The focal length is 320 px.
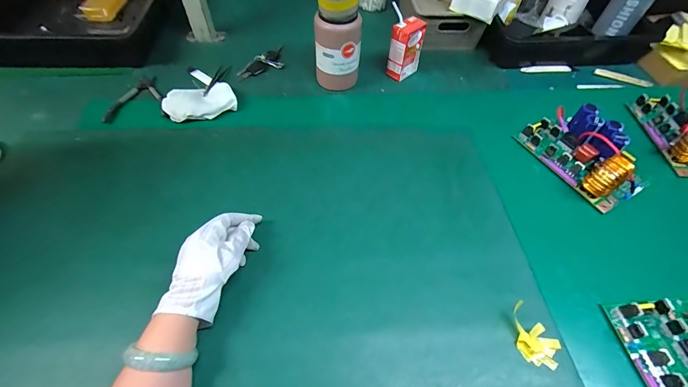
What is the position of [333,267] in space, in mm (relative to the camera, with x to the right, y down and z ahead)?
(-14, 106, 454)

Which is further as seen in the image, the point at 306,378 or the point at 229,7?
the point at 229,7

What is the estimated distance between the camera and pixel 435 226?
1.629 ft

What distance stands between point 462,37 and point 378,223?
52.2cm

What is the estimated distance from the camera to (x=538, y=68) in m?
0.72

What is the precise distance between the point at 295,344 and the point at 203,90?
0.49 metres

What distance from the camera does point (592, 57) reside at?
0.76 m

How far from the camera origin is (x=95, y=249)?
43.6cm

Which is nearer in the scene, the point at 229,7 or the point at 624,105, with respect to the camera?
the point at 624,105

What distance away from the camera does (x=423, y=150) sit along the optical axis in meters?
0.59

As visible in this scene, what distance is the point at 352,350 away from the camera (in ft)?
1.28

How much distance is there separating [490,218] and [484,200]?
0.107ft

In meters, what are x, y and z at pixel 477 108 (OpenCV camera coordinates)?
(0.272, -0.173, 0.651)

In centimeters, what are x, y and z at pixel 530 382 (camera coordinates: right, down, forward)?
(21.7, 21.9, 37.1)

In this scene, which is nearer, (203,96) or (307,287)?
(307,287)

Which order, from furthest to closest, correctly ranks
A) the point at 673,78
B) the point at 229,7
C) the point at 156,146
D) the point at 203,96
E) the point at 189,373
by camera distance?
the point at 229,7 → the point at 673,78 → the point at 203,96 → the point at 156,146 → the point at 189,373

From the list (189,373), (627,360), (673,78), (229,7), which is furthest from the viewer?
(229,7)

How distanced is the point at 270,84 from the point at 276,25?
0.41 metres

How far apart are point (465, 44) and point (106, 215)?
2.588 ft

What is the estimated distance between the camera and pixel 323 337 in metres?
0.40

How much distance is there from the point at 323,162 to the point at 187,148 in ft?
0.78

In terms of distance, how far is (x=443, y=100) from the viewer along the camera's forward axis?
675mm

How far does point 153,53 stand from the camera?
0.69m
